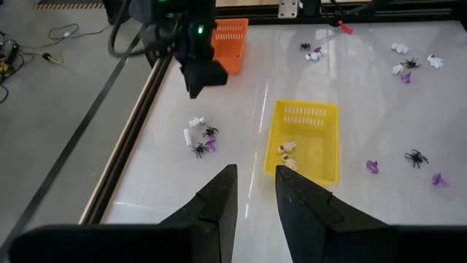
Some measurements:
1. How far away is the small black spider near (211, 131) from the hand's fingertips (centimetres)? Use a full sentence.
The small black spider near (211, 131) lies roughly 38.8 cm from the fingertips.
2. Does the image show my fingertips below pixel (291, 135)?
Yes.
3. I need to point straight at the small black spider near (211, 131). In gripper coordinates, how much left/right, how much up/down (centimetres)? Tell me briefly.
It's 6.1 cm left and 10.7 cm down.
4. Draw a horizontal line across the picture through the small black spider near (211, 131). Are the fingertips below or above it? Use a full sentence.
The fingertips appear below the small black spider near (211, 131) in the picture.
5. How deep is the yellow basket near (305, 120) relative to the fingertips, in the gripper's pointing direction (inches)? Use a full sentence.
In the pointing direction, the distance still to close between the jaws and the yellow basket near (305, 120) is 13.6 in.
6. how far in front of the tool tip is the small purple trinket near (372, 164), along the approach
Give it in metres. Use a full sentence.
The gripper's remaining advance to be level with the small purple trinket near (372, 164) is 0.272 m.
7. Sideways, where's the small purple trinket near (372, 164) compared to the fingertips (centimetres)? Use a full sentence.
Centering the tool tip on the small purple trinket near (372, 164) calls for a sideways translation of 22.8 cm right.
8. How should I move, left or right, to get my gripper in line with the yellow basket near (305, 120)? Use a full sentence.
Measured against the claw, the yellow basket near (305, 120) lies right.
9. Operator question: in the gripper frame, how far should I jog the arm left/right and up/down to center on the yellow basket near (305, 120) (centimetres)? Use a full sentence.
It's 12.4 cm right and 7.8 cm down in the gripper's frame.
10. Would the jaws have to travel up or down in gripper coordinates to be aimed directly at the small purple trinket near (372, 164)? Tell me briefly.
You'd move down.
